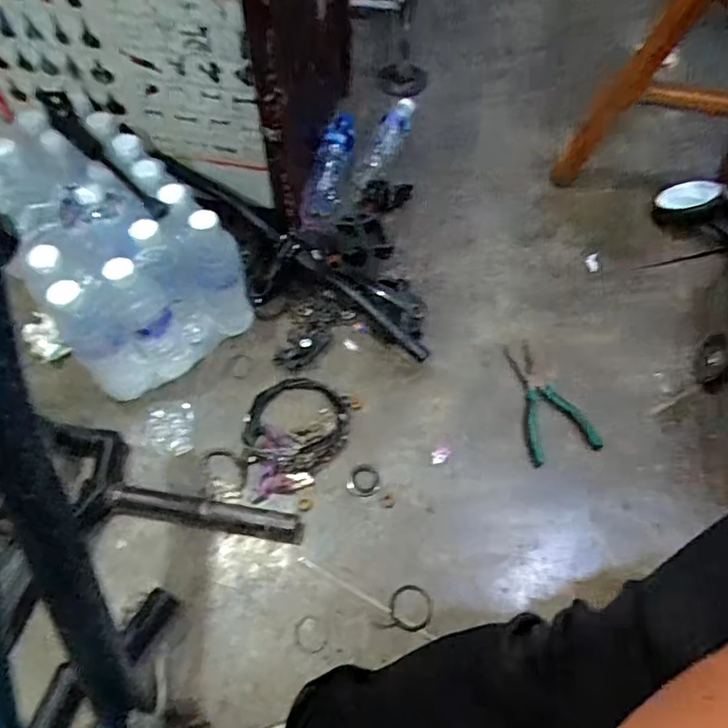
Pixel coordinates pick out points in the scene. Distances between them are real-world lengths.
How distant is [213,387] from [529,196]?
0.656 meters

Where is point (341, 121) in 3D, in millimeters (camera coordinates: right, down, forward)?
(-41, -450, 1013)

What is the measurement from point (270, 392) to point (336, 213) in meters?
0.348

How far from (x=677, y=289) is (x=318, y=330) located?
58.3 cm

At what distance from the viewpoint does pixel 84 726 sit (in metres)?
0.561

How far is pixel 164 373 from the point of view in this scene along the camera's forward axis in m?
0.757

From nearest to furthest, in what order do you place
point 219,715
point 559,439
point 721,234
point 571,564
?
1. point 219,715
2. point 571,564
3. point 559,439
4. point 721,234

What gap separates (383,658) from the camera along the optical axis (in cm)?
62.0

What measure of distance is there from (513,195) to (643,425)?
1.550 feet

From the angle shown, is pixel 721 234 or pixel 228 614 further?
pixel 721 234

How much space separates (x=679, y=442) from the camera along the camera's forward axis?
75.5 centimetres

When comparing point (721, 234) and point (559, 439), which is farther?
point (721, 234)

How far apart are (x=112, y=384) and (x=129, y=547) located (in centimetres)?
21.0

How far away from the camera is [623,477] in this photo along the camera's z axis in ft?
2.413

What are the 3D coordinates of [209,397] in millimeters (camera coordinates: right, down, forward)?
(-217, 47, 766)

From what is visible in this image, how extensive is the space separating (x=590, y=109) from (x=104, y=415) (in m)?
0.855

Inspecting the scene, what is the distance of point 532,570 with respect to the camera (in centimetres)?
67.6

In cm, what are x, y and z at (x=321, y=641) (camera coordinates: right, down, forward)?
(-4.9, 32.2, 63.2)

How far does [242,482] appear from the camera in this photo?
715 mm

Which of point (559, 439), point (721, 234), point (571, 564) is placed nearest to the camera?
point (571, 564)

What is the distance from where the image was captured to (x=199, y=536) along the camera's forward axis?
68.7 centimetres

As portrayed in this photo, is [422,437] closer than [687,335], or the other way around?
[422,437]

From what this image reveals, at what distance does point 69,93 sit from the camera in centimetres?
78.8
